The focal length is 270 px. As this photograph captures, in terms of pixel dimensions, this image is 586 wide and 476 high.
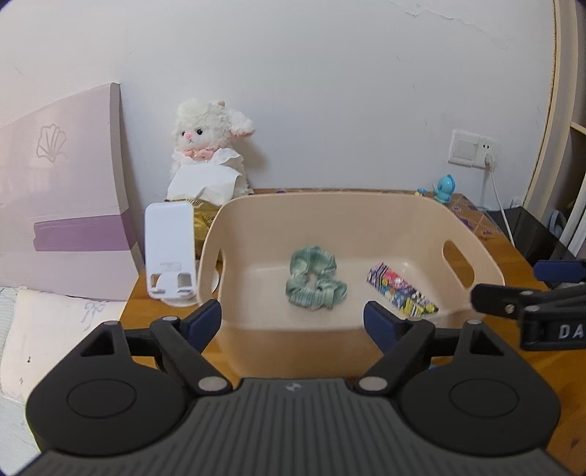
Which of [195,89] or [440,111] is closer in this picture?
[195,89]

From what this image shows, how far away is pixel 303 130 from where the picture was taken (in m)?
0.555

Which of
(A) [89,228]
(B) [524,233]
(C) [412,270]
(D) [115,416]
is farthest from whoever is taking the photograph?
(B) [524,233]

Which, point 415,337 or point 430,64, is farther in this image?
point 430,64

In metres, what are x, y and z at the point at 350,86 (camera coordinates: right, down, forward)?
(0.118, -0.318, 0.502)

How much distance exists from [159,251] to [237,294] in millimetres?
115

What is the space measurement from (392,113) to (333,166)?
0.616ft

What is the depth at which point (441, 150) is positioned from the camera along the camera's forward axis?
59.1 centimetres

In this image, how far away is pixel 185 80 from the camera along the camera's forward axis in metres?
0.465

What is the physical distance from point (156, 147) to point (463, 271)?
0.673 meters

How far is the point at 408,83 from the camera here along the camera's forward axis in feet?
1.627

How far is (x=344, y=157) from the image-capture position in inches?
23.52

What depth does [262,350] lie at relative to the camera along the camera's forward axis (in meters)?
0.201

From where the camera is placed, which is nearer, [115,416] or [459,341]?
[115,416]

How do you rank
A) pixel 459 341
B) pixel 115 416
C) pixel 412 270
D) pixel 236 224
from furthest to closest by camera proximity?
pixel 412 270
pixel 236 224
pixel 459 341
pixel 115 416

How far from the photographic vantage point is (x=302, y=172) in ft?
2.015

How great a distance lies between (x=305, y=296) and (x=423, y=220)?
0.660 feet

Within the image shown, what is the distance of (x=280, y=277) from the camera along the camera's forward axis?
1.257ft

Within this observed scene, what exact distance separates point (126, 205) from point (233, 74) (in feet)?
1.229

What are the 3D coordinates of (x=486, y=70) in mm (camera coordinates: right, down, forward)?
(483, -420, 458)

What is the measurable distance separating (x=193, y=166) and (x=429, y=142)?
0.534 meters

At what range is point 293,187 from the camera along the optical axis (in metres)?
0.635

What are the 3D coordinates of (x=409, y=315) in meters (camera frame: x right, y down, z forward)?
(0.149, 0.099, 0.321)
